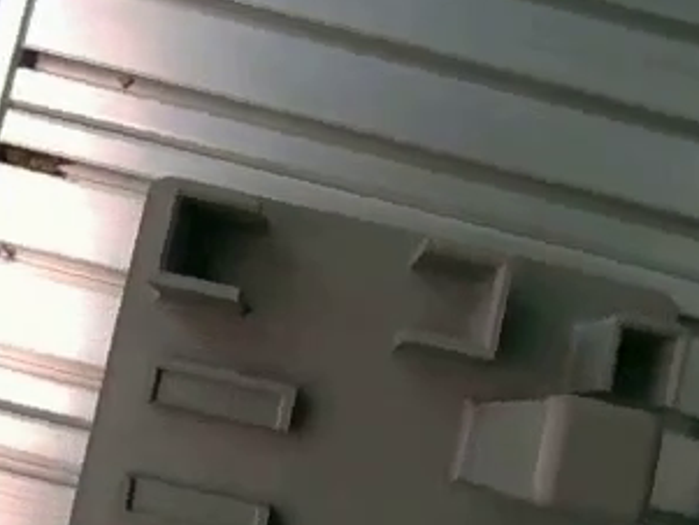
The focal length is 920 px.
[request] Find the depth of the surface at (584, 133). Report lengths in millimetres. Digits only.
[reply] 389
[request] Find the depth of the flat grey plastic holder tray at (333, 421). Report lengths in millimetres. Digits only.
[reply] 356
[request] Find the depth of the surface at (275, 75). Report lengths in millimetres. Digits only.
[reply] 383
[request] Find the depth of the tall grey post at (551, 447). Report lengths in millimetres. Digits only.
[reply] 225
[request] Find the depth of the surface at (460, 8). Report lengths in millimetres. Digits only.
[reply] 393
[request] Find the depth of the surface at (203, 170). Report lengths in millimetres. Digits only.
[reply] 375
